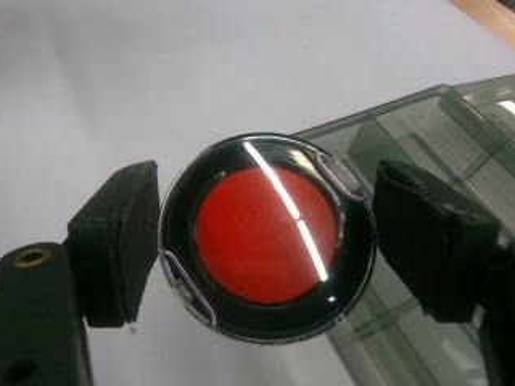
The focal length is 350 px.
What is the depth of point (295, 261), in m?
0.085
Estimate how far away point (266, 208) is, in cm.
9.0
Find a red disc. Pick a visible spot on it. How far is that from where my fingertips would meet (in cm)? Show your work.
Where the fingertips would meet: at (268, 213), depth ~ 11.2 cm
Red disc: at (266, 225), depth ~ 8.9 cm
Forward = object depth - fingertip depth = 8.9 - 11.2 = -2.3 cm
Right of the fingertips ~ -0.2 cm
Down from the fingertips ~ 0.2 cm
Total distance = sqrt(forward**2 + right**2 + down**2) = sqrt((-2.3)**2 + (-0.2)**2 + 0.2**2) = 2.3 cm
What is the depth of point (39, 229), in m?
0.190
